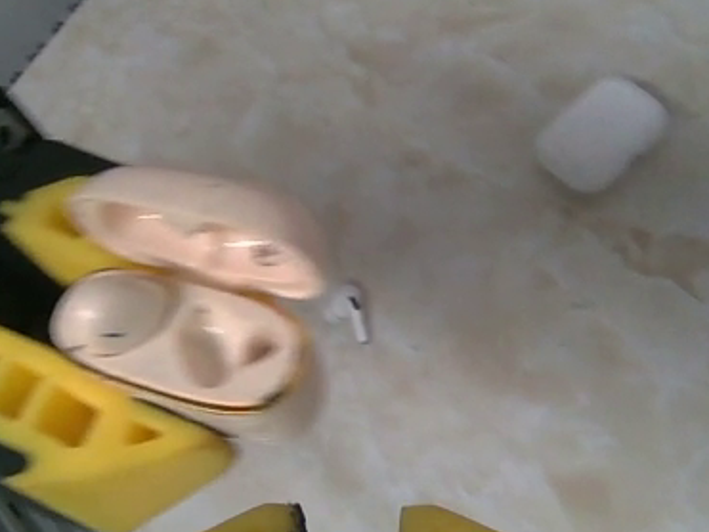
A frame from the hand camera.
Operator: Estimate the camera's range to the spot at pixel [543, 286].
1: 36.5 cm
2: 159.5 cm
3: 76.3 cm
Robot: 1
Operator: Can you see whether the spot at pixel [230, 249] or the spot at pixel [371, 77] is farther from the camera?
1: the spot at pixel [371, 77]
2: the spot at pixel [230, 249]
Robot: 1
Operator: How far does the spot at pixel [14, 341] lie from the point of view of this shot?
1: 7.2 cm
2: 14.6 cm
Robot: 2
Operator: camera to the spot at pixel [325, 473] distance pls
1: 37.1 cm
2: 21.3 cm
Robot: 1
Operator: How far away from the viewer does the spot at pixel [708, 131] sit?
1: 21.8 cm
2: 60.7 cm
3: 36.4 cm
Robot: 3
